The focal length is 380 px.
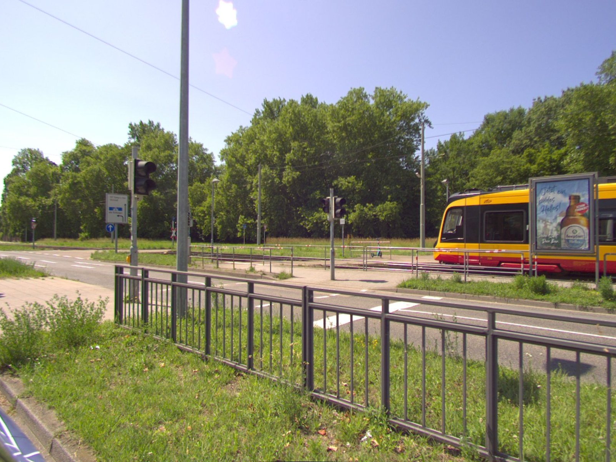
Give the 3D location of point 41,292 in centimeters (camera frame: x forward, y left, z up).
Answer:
(976, 680, -152)

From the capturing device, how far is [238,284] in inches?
515

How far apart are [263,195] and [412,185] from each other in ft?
69.2

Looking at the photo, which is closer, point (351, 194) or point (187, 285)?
point (187, 285)

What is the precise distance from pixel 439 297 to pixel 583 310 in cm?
319

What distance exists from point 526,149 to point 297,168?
97.3ft

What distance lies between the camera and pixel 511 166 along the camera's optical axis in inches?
1969

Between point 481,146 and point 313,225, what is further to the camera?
point 481,146

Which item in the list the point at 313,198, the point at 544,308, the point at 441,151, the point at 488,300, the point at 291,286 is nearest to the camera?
the point at 544,308

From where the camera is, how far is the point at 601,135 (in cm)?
4067

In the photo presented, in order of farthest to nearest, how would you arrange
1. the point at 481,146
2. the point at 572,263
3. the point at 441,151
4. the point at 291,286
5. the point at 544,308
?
the point at 441,151 → the point at 481,146 → the point at 572,263 → the point at 291,286 → the point at 544,308

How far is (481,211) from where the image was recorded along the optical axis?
1614 cm

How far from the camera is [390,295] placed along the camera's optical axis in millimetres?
10628

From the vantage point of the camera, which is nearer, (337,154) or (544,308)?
(544,308)

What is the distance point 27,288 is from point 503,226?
18.2m

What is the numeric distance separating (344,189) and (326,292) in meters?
44.8

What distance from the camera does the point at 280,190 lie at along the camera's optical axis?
6887cm

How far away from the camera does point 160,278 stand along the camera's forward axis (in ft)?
49.3

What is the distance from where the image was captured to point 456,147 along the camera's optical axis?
7078cm

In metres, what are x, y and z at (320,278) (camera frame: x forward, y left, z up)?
(14.67, -0.49, -1.75)

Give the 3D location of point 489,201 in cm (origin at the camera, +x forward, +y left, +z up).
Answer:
(1588, -749, 117)

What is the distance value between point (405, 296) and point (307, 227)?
43.5 m

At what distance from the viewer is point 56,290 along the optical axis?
1001 centimetres
